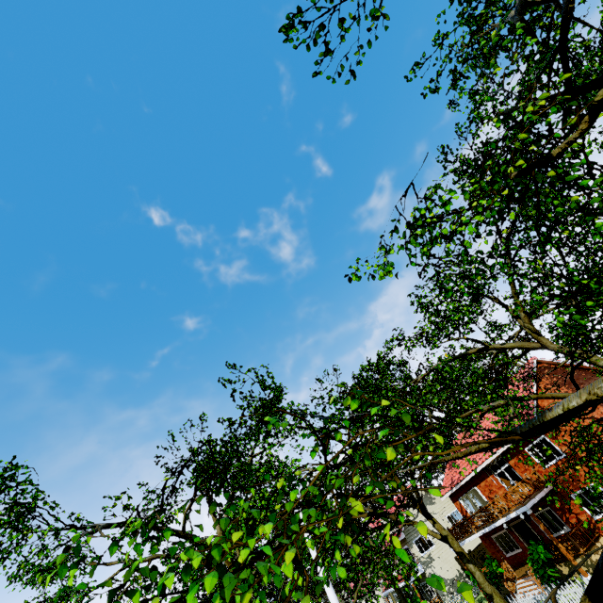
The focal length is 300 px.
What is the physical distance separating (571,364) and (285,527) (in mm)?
12100

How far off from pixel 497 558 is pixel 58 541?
30.2m

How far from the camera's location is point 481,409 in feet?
31.8

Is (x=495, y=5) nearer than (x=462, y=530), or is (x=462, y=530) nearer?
(x=495, y=5)

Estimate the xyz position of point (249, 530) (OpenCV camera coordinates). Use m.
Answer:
(-0.50, 2.18, 2.87)

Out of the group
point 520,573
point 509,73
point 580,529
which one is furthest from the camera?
point 520,573

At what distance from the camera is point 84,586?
2479mm

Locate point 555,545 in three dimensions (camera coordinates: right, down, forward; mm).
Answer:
(15015, 14457, 17828)

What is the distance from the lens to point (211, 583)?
2.03 meters

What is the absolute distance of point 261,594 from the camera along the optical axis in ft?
7.38

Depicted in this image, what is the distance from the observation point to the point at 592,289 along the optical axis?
11844 mm

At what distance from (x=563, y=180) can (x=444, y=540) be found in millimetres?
18258

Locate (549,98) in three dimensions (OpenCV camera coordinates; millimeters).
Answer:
(3992, -3265, 4848)

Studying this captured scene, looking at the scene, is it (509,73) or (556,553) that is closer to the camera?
(509,73)

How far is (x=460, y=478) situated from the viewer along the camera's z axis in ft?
81.8

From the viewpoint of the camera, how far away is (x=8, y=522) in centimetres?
964

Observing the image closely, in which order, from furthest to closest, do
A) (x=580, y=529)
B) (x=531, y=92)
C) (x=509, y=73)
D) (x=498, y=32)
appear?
(x=580, y=529) > (x=509, y=73) > (x=498, y=32) > (x=531, y=92)

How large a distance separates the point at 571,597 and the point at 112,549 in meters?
21.9

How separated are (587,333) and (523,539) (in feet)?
73.9

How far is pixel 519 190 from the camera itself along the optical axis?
4820 millimetres

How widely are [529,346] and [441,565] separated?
29977 millimetres

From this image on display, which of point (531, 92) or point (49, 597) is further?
point (49, 597)

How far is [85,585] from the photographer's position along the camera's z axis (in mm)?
2492
